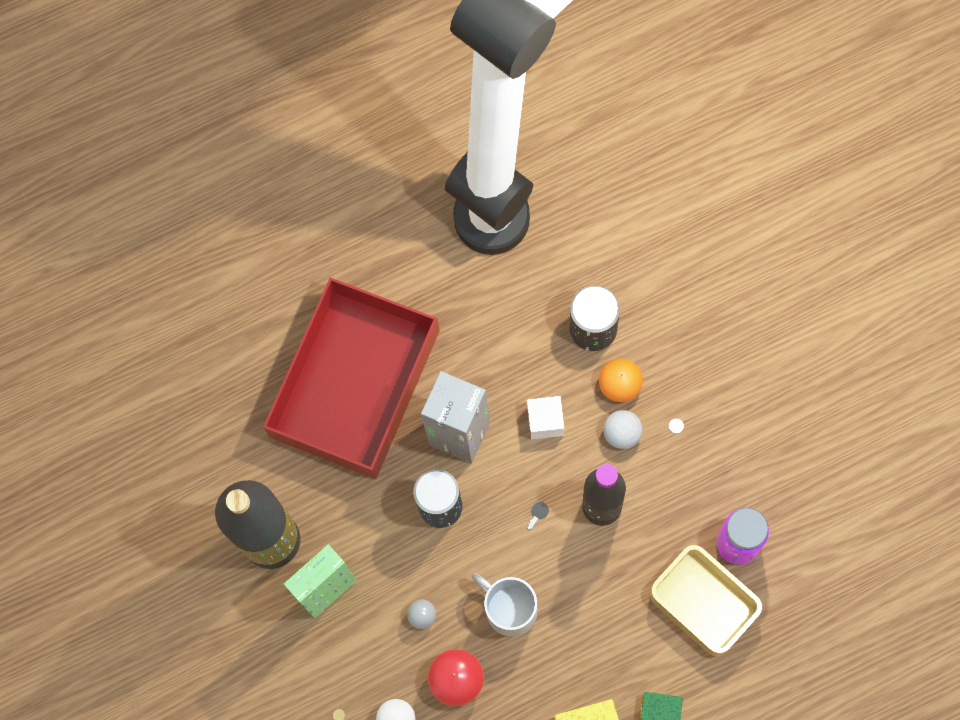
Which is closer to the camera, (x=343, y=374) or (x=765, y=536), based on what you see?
(x=765, y=536)

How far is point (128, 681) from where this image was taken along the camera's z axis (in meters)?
2.66

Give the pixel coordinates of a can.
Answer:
(438, 498)

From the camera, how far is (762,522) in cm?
255.3

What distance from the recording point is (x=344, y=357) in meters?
2.78

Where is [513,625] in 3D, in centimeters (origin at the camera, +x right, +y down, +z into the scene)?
(5.0, 39.3, 265.6)

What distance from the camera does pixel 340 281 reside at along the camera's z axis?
2742 mm

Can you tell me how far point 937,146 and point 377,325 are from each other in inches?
36.57

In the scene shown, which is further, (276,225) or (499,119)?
(276,225)

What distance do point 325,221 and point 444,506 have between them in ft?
1.76

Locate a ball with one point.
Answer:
[421, 614]

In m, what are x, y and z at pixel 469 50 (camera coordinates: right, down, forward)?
(-0.017, -0.502, 2.911)

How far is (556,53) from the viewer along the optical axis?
2.90m

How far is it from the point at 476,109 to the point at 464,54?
0.51 meters

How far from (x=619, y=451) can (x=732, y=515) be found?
238 mm

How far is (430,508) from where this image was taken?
2.59m

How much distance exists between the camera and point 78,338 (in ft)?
9.20

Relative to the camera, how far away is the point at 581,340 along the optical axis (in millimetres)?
2727

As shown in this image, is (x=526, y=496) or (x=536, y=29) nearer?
(x=536, y=29)
